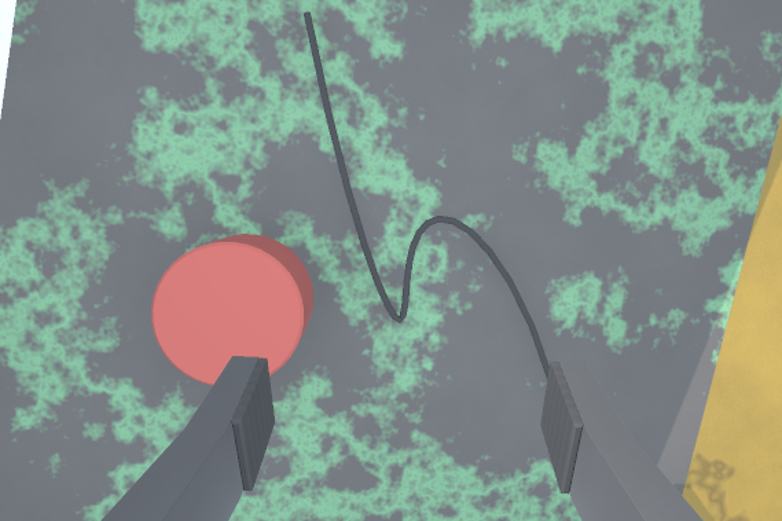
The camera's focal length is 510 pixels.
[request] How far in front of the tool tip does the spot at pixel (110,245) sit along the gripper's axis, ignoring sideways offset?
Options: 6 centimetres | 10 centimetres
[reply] 10 centimetres
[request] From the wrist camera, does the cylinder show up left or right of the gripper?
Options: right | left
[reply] left
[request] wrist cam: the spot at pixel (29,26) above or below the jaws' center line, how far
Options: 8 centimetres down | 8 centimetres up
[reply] 8 centimetres up
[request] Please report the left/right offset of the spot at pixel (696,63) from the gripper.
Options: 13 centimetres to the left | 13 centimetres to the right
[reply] 13 centimetres to the right
